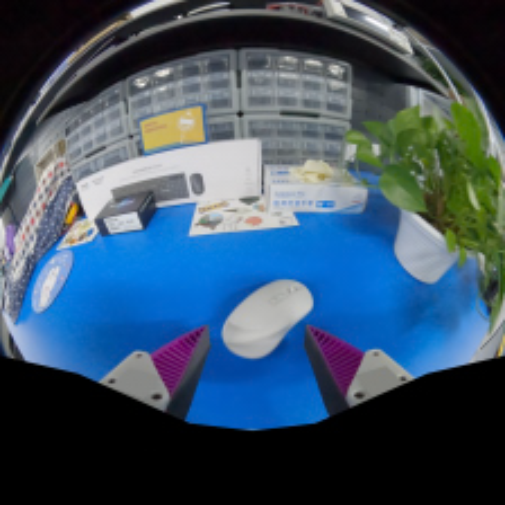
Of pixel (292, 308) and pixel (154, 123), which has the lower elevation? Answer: It's pixel (292, 308).
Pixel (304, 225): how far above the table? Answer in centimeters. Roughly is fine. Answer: Its height is 0 centimetres.
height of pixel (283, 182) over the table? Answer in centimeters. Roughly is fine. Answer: It's 7 centimetres up.
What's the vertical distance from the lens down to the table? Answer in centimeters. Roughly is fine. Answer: The camera is at 22 centimetres.
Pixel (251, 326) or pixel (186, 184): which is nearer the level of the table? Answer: It's pixel (251, 326).
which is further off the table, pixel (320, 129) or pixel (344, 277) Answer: Pixel (320, 129) is higher.
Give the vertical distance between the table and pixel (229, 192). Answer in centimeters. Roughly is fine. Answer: It's 2 centimetres up.
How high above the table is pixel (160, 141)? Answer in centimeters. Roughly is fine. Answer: It's 17 centimetres up.
